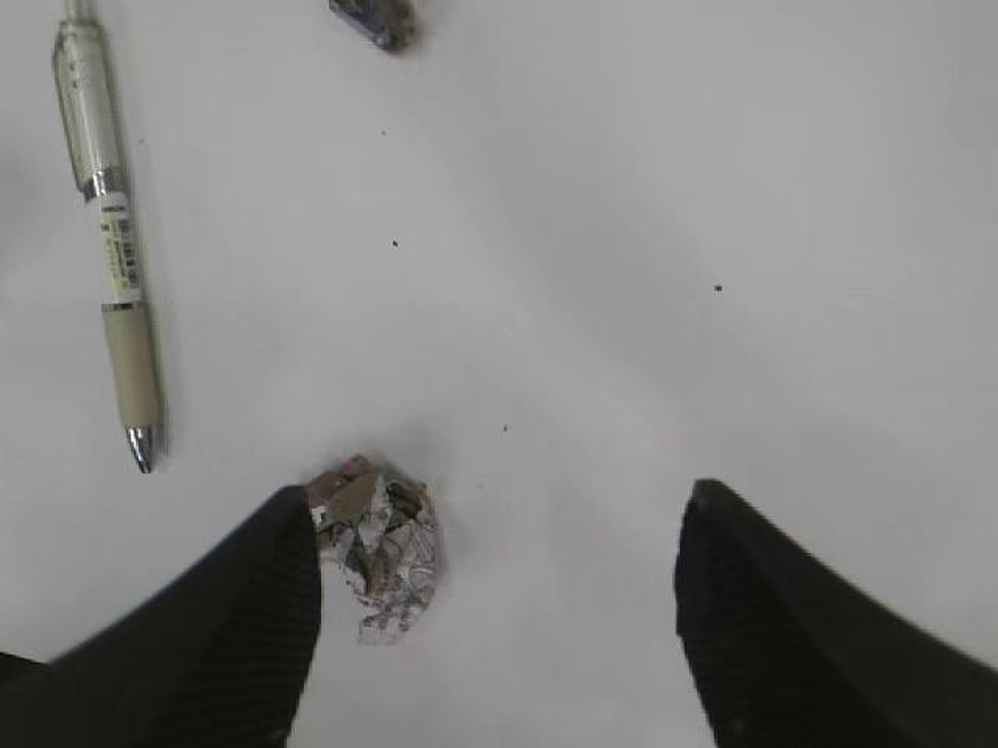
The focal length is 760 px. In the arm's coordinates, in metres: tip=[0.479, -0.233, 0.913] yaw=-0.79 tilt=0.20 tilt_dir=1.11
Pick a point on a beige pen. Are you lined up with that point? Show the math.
Beige pen: at (78, 58)
Where the gripper would land: (513, 330)
Gap right in the image ≈ -0.128 m
Gap up in the image ≈ 0.081 m
Image right, in the arm's axes = (cos(yaw), sin(yaw)) = (cos(-0.79), sin(-0.79)) = (0.704, -0.710)
Image up, in the arm's axes = (-sin(yaw), cos(yaw)) = (0.710, 0.704)
Move = gap right · image right + gap up · image up = -0.128 · (0.704, -0.710) + 0.081 · (0.710, 0.704) = (-0.033, 0.148) m
New position = tip + move = (0.479, -0.233) + (-0.033, 0.148) = (0.446, -0.085) m
Distance to move = √((-0.033)² + 0.148²) = 0.152 m
Lined up (within 0.02 m)? 0.152 ≥ 0.02, so no
